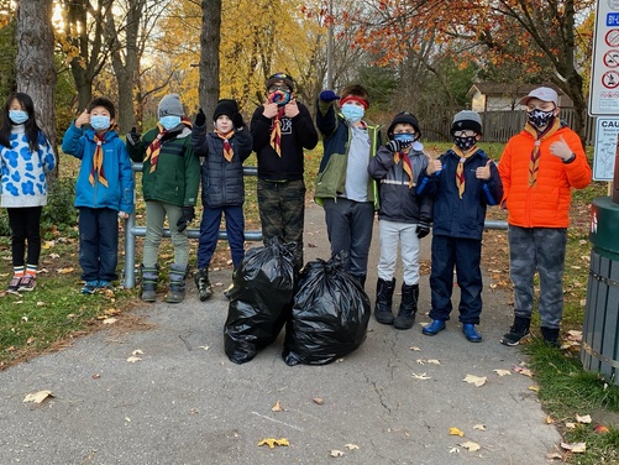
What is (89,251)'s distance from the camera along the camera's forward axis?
549 centimetres

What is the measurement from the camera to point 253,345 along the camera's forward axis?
13.8 ft

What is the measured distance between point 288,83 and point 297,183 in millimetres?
835

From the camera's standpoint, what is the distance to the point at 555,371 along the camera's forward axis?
164 inches

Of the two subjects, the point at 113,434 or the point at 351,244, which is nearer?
the point at 113,434

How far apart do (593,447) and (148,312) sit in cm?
336

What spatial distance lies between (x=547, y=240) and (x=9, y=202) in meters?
4.33

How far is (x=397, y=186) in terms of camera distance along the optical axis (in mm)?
4852

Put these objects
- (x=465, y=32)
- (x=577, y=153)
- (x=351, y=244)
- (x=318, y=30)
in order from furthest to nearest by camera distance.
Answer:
(x=318, y=30), (x=465, y=32), (x=351, y=244), (x=577, y=153)

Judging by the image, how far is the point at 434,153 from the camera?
18.1 m

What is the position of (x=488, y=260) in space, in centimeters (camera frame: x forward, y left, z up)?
(785, -220, -34)

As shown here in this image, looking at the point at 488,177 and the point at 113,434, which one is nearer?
the point at 113,434

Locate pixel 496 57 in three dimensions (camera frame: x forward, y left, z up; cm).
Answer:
(1631, -483, 455)

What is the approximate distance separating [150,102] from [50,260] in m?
41.7

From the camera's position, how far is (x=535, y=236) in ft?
14.9

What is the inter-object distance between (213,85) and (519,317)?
5614mm

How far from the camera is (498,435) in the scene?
11.1 feet

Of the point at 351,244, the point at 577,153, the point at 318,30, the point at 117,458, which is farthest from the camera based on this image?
the point at 318,30

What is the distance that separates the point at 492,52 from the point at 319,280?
13.6m

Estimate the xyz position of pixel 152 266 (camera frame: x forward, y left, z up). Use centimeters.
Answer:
(544, 139, -30)

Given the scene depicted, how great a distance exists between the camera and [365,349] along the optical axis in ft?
14.8

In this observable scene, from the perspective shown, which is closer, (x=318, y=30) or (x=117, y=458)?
(x=117, y=458)

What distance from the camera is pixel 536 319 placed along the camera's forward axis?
17.8ft
